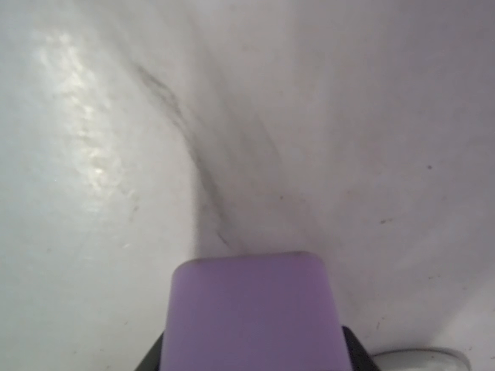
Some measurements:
Operator: The purple power strip located at (250, 309) within 1 cm of the fingers' ends? Yes or no?
Robot: no
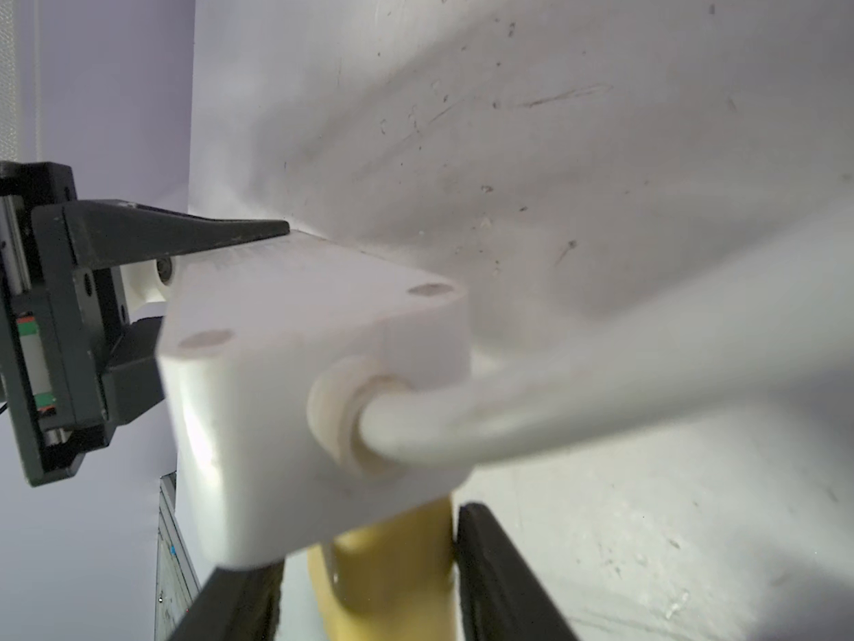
Operator: The yellow plug located at (383, 593) within 3 cm of the fingers' ends? Yes or no?
Robot: yes
